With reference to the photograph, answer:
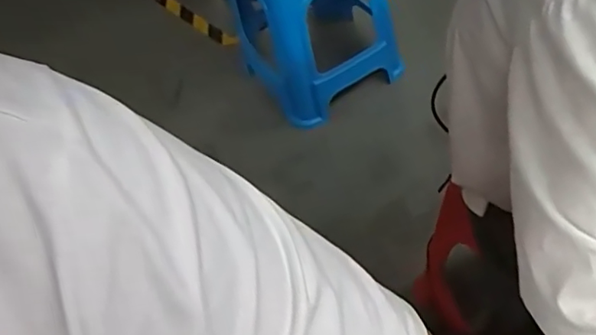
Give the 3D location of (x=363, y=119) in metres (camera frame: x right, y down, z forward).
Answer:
(0.186, -0.133, 1.520)

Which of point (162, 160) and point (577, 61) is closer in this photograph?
point (162, 160)

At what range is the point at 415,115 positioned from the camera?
1.464 metres

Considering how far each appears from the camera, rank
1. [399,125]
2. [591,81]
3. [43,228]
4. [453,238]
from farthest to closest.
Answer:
[399,125] → [453,238] → [591,81] → [43,228]

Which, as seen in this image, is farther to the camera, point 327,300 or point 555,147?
point 555,147

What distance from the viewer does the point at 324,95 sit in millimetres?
1499

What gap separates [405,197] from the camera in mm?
1342

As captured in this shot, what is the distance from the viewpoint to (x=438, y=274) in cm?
97.1

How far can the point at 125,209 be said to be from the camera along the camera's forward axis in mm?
191

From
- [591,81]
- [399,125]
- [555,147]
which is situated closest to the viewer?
[591,81]

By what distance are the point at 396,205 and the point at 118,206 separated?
119.8cm

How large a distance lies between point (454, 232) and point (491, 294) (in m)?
0.256

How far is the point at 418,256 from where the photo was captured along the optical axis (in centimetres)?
127.9

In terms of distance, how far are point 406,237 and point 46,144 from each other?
1.177 metres

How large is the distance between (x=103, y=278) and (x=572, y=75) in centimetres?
23.5

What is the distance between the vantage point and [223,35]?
72.31 inches

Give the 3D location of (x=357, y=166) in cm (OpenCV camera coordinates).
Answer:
(16.0, -0.3, 144.3)

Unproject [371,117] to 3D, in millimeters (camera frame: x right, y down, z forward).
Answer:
(207, -140, 1517)

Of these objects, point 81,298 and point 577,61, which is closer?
point 81,298

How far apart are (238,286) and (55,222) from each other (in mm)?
75

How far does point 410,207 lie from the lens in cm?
131.8

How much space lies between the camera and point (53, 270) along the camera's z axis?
0.179 meters
